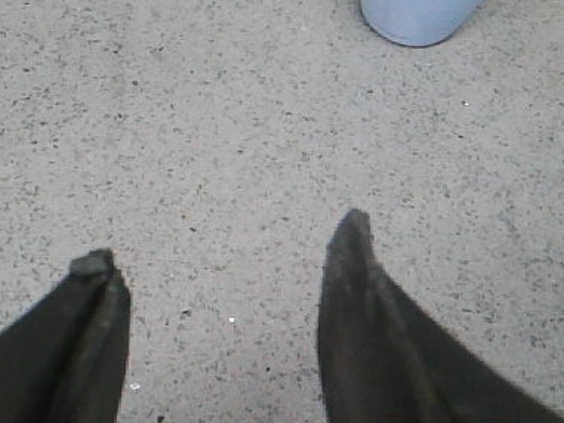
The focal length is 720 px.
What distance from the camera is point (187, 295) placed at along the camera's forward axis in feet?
0.995

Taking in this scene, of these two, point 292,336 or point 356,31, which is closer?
point 292,336

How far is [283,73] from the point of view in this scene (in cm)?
36.7

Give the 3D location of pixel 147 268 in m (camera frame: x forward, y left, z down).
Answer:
(0.306, 0.057, 0.024)

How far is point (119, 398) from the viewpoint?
0.118 meters

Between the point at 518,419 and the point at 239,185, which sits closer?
the point at 518,419

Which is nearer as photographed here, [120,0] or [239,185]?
[239,185]

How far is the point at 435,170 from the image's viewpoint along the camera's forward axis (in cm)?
34.9

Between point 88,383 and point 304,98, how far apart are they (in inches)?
11.02

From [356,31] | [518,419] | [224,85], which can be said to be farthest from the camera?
[356,31]

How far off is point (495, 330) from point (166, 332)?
0.135 m

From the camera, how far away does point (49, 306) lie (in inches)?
3.80

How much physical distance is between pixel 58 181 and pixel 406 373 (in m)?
0.260

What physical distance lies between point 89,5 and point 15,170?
0.352ft

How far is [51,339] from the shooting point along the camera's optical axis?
0.088m

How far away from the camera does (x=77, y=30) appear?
0.364 metres

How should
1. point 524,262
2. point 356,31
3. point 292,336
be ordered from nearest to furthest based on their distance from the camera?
point 292,336 → point 524,262 → point 356,31

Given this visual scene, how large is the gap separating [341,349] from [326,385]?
0.010 metres

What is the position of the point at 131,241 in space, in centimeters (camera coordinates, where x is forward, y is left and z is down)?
(31.1, 6.5, 1.3)

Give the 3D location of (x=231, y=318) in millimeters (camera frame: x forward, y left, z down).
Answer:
(301, 21, 43)

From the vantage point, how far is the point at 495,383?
8.5 centimetres

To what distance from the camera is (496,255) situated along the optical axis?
1.085 feet

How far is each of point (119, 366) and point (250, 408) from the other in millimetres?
180
